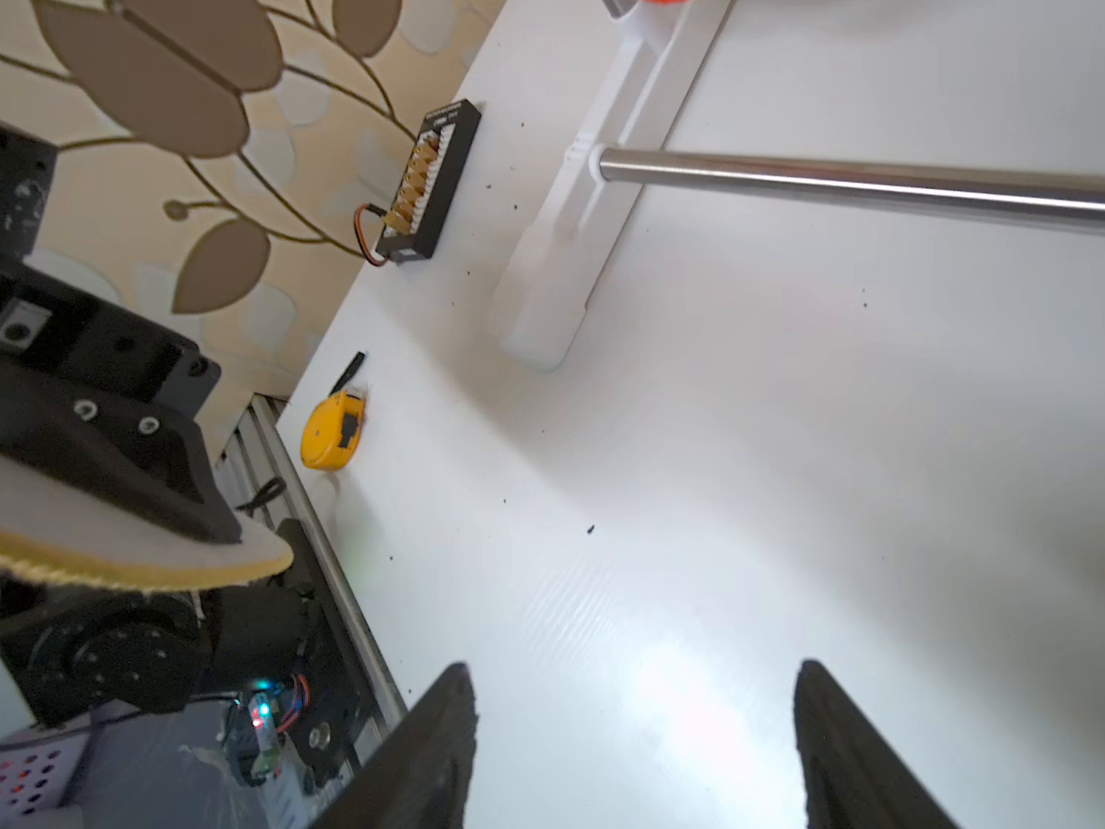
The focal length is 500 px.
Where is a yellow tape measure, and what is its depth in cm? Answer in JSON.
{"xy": [332, 428], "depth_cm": 41.1}
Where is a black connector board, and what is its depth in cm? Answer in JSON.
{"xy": [451, 126], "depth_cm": 45.3}
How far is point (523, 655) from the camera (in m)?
0.265
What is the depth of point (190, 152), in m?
0.458
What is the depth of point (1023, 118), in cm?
20.1
